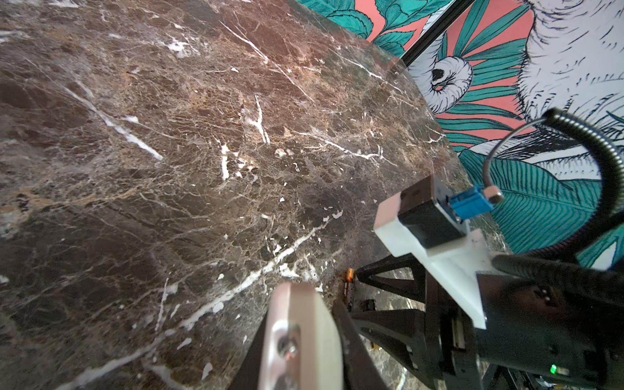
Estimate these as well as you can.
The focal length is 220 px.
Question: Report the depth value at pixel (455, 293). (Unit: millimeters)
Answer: About 140 millimeters.

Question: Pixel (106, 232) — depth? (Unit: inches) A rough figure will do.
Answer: 6 inches, roughly.

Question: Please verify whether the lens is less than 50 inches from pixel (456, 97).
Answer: yes

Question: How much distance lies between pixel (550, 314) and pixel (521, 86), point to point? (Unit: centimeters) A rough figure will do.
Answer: Just about 70 centimeters.

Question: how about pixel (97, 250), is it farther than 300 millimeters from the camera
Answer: no

